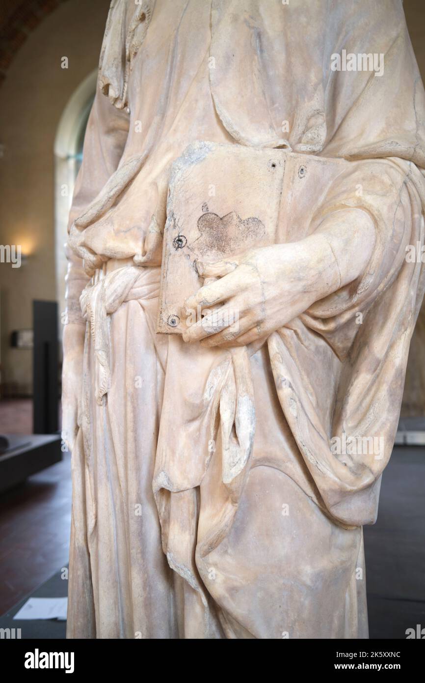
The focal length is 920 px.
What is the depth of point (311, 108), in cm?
207.1
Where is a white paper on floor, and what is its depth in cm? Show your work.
Pixel: (43, 609)
Edge pixels: (16, 612), (66, 607)
Size in the image = sqrt((66 - 16)^2 + (612 - 607)^2) = 50 px
Physical size ≈ 18.3 cm
Distance from the camera = focal length * physical size / size in the image = 920 * 18.3 / 50 = 336.7 cm
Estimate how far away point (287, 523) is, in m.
2.005
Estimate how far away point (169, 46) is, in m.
2.133
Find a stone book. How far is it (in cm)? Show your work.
Pixel: (232, 212)
Edge pixels: (161, 273), (309, 154)
Size in the image = sqrt((309 - 161)^2 + (273 - 154)^2) = 190 px
Physical size ≈ 41.6 cm
Distance from the camera = focal length * physical size / size in the image = 920 * 41.6 / 190 = 201.4 cm
